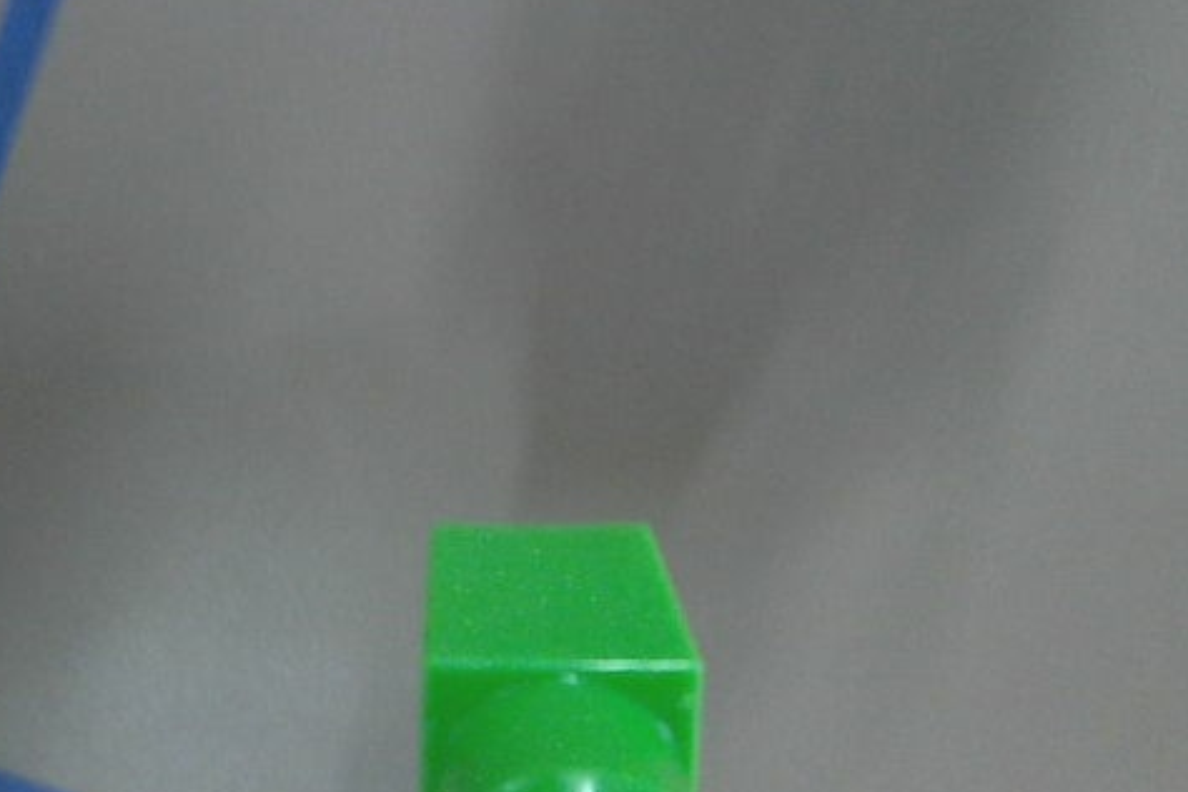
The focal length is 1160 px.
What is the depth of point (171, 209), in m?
0.239
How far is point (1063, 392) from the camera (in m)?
0.248
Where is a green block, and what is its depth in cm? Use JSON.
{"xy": [562, 657], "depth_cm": 13.6}
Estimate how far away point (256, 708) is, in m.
0.248
